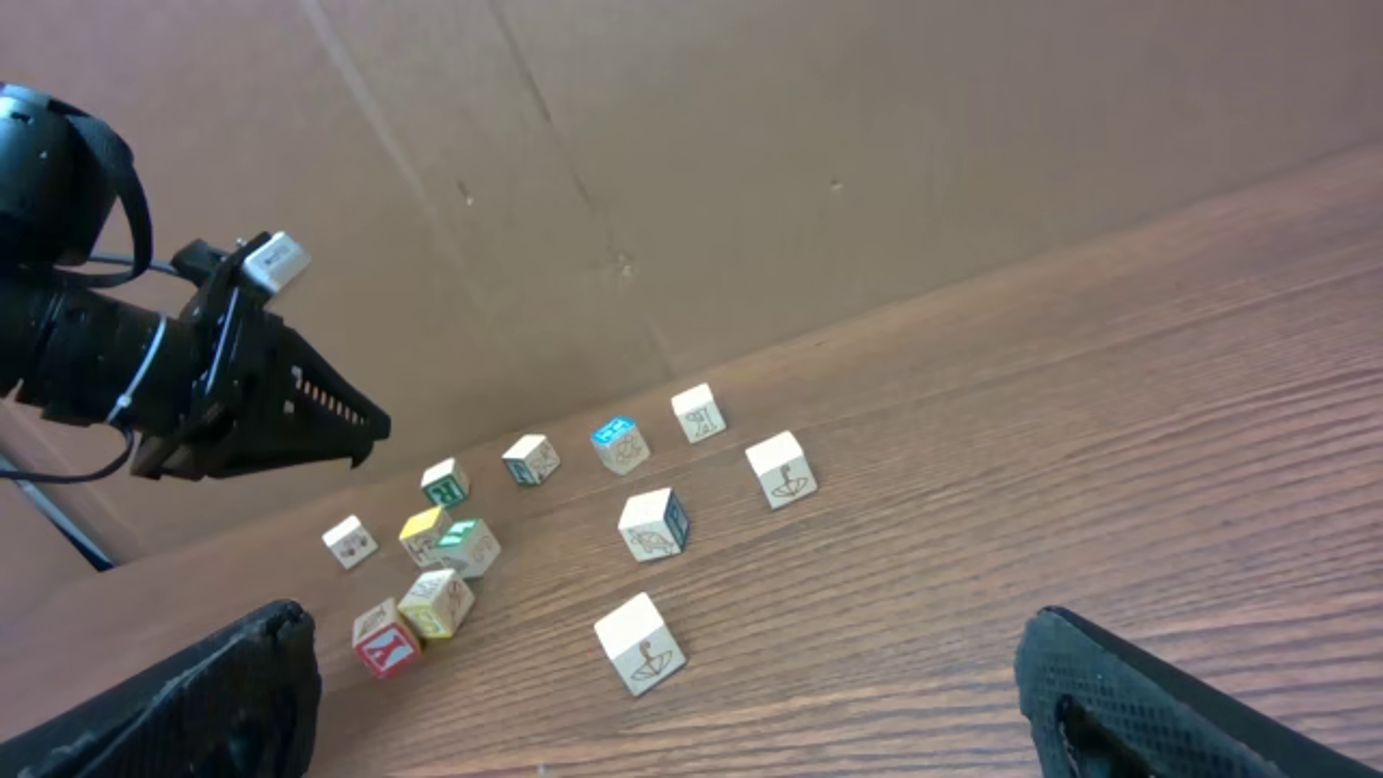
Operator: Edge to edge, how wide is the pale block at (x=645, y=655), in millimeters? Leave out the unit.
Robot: 30
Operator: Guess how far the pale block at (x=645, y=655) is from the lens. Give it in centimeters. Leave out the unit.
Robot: 33.3
